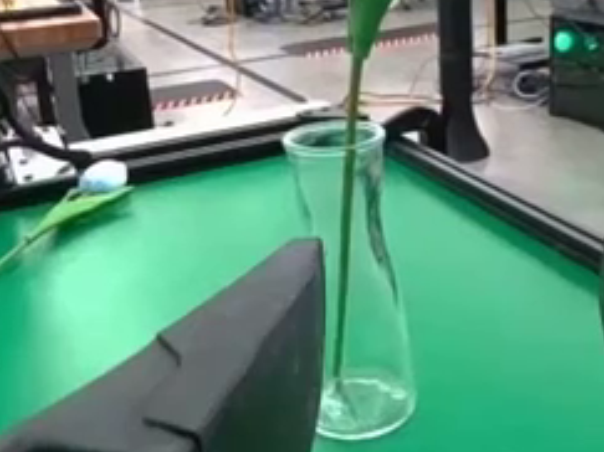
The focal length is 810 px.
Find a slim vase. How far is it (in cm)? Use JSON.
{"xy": [371, 393], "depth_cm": 37.9}
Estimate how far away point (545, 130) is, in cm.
367.3
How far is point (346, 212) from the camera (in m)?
0.35
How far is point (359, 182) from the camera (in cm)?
35.5
